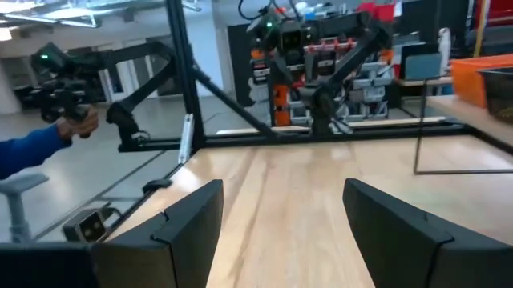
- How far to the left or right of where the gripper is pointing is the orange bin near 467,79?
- right 28.2cm
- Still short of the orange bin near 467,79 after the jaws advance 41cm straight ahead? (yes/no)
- no
